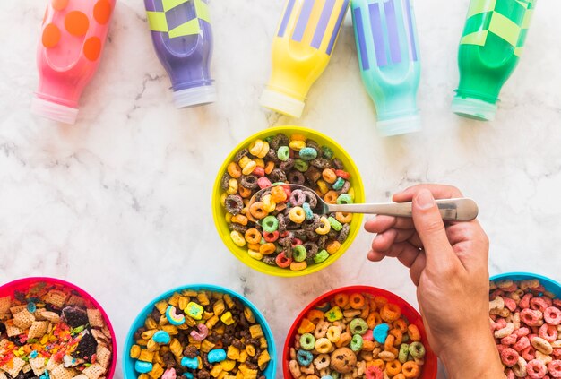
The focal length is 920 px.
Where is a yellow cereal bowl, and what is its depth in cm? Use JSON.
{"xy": [243, 250], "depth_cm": 81.1}
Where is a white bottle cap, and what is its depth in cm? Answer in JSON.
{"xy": [54, 110], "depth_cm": 81.9}
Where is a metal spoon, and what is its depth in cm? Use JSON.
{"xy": [385, 209], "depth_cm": 75.4}
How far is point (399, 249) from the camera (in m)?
0.80
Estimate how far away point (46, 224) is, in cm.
85.3
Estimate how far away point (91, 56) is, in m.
0.81
